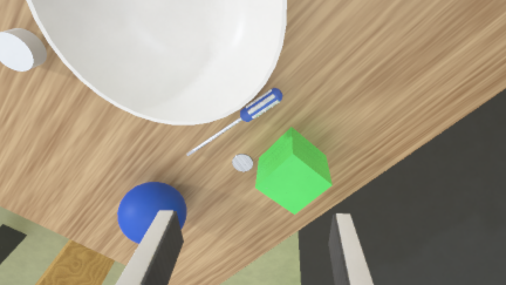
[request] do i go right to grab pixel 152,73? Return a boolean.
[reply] False
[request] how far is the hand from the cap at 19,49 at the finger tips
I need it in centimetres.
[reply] Around 25.6 centimetres.
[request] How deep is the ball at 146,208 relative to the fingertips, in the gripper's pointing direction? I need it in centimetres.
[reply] Around 12.6 centimetres.
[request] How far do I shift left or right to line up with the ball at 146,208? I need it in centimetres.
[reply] 12.0 centimetres to the left.
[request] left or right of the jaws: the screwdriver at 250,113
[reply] Left.
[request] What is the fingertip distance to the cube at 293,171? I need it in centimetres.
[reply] Around 14.4 centimetres.
